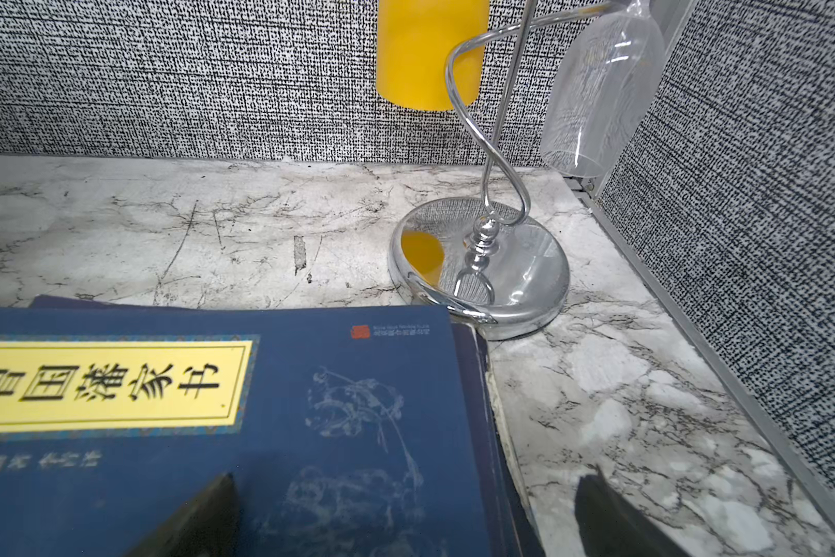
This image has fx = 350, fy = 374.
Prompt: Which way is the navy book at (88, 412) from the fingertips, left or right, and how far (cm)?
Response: left by 10.4 centimeters

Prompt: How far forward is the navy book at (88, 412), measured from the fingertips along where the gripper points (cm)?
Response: 2.1 centimeters

